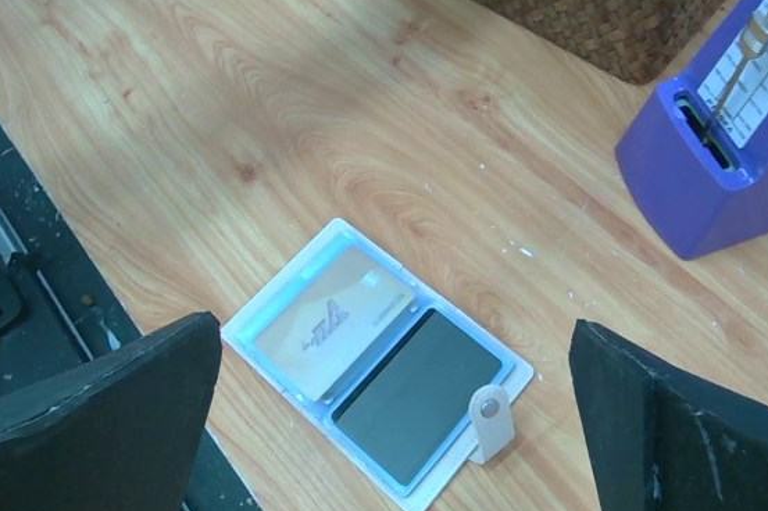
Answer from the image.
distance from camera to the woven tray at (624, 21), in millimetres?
~391 millimetres.
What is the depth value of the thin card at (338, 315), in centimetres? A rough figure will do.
~35 centimetres.
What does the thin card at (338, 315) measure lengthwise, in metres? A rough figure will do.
~0.09 metres.
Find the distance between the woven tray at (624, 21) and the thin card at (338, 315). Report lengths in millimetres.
~267 millimetres.
